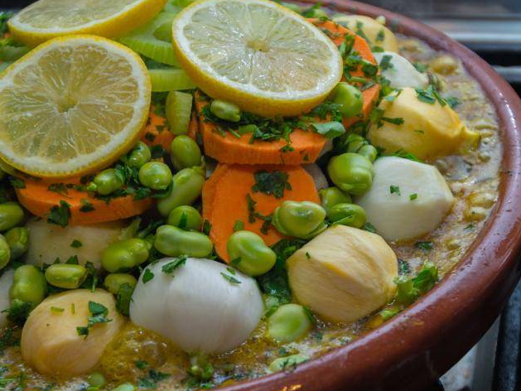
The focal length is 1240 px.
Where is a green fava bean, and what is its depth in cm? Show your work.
Pixel: (181, 242)
Opposite edges: (155, 238), (212, 248)
Apparent size = sqrt((212 - 155)**2 + (248 - 238)**2) = 58 px
True size ~ 2.2 cm
Distance = focal length * true size / apparent size = 1240 * 2.2 / 58 = 47.0 cm
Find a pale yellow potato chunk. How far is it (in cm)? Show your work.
Pixel: (420, 127)
Opposite edges: (372, 122), (479, 138)
Apparent size = sqrt((479 - 372)**2 + (138 - 122)**2) = 108 px
True size ~ 4.6 cm
Distance = focal length * true size / apparent size = 1240 * 4.6 / 108 = 52.8 cm
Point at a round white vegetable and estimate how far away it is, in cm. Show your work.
Pixel: (197, 306)
Opposite edges: (132, 297), (262, 312)
Apparent size = sqrt((262 - 132)**2 + (312 - 297)**2) = 131 px
True size ~ 4.9 cm
Distance = focal length * true size / apparent size = 1240 * 4.9 / 131 = 46.4 cm
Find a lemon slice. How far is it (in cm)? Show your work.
Pixel: (255, 55)
Opposite edges: (174, 24), (336, 82)
Apparent size = sqrt((336 - 174)**2 + (82 - 24)**2) = 172 px
True size ~ 7.1 cm
Distance = focal length * true size / apparent size = 1240 * 7.1 / 172 = 51.2 cm
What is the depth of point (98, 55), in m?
0.508
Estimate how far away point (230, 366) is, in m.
0.459
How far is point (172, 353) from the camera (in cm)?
46.7
